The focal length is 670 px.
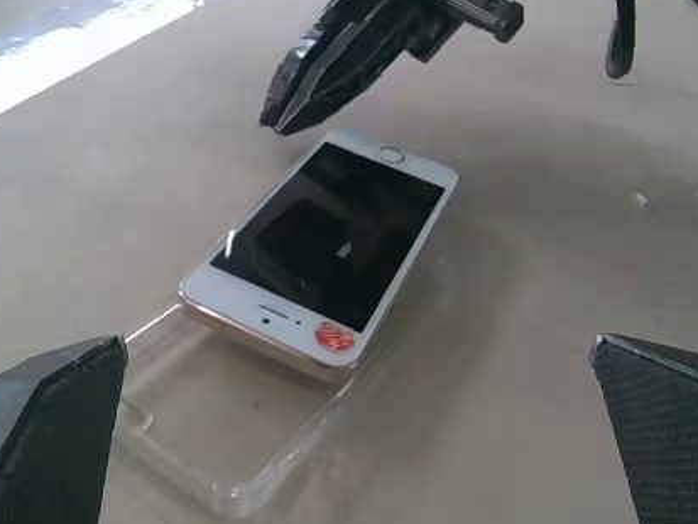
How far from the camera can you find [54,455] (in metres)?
0.07

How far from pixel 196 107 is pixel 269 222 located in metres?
0.11

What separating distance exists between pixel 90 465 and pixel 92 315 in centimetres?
12.5

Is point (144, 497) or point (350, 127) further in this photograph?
point (350, 127)

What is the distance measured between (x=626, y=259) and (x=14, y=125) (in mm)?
252

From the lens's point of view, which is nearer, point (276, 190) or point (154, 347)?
point (154, 347)

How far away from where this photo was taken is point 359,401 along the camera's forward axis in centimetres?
19.1

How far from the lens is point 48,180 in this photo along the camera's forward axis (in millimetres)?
246

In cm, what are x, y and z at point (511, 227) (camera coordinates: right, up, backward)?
(6.4, 1.3, -27.2)

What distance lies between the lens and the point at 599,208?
29.4 cm

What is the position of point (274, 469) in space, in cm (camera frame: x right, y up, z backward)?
(-1.9, -5.4, -16.8)

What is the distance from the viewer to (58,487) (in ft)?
0.23

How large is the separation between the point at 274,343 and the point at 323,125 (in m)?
0.15

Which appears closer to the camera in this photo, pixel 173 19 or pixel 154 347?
pixel 154 347

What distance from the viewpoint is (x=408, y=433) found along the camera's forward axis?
0.18 metres

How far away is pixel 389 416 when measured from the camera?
189mm

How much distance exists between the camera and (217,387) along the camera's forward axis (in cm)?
18.6
